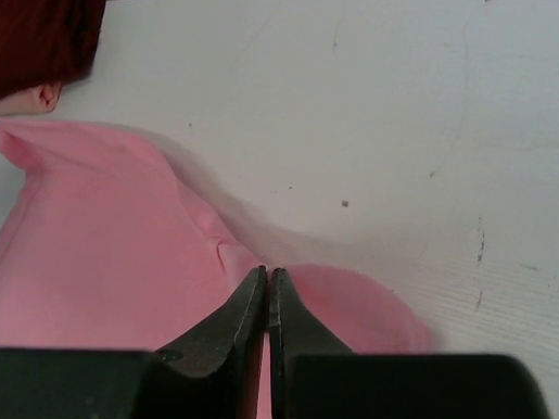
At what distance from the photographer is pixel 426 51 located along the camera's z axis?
366 mm

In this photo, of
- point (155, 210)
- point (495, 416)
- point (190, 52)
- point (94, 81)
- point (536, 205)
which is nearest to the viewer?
point (495, 416)

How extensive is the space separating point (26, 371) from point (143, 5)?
0.634 m

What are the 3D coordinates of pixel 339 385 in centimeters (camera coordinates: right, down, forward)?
(0.5, 1.4, 3.2)

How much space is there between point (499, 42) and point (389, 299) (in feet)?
0.727

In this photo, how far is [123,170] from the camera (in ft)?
1.616

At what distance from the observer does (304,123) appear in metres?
0.402

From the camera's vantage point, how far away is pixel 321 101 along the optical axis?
401mm

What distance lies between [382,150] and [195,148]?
202 mm

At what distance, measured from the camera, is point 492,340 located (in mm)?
278

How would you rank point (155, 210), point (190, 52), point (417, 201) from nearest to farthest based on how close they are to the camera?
point (417, 201), point (155, 210), point (190, 52)

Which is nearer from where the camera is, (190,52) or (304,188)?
(304,188)

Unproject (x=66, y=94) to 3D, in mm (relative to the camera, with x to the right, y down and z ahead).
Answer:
(-295, -158, 599)

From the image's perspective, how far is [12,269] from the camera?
0.540 meters

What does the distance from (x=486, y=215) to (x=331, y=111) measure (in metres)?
0.165

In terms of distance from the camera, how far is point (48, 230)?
0.529 m

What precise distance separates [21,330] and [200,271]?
0.263 metres

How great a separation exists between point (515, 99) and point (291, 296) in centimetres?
29.0

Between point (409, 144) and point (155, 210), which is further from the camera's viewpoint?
point (155, 210)

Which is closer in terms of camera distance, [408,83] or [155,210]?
[408,83]

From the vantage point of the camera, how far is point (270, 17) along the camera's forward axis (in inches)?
18.23

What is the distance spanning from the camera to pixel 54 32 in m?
0.556

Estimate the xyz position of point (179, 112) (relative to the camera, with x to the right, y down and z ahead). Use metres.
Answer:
(-0.112, -0.109, 0.485)
